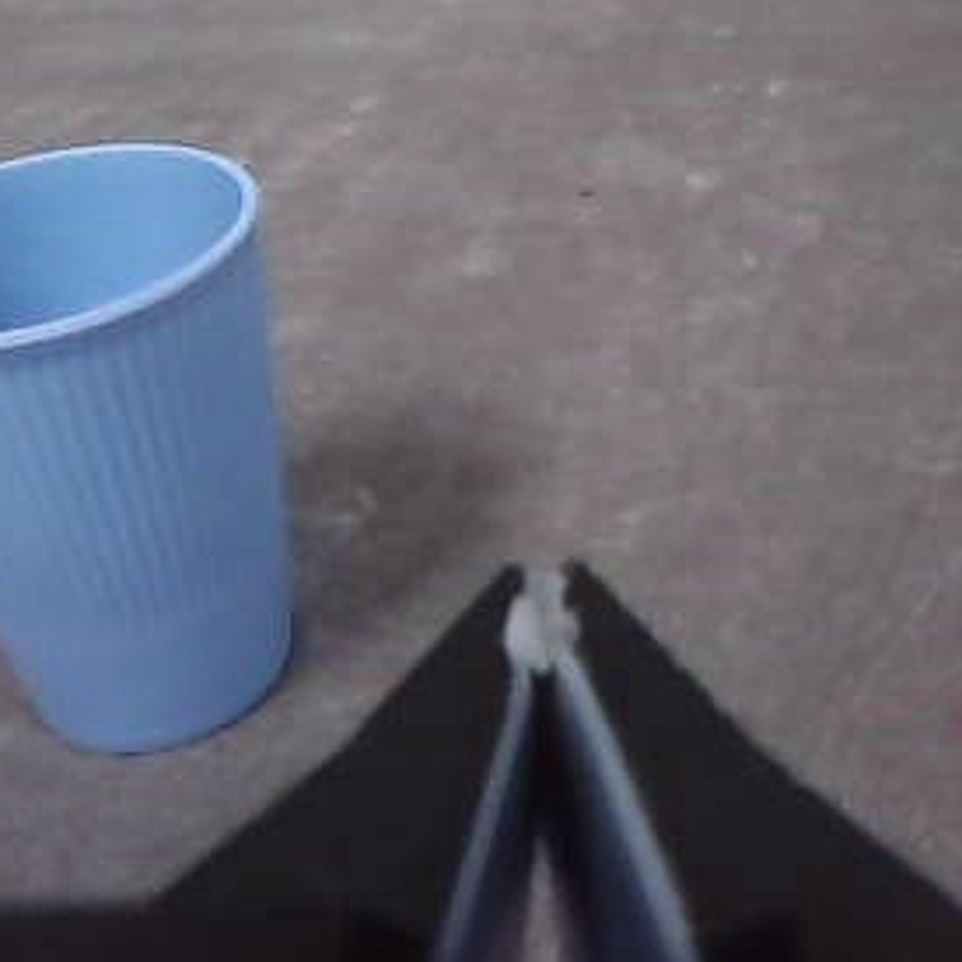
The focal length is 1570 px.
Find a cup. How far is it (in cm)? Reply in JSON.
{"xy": [141, 575], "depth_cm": 29.6}
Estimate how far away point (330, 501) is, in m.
0.400
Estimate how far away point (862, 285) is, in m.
0.464
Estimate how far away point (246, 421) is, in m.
0.306
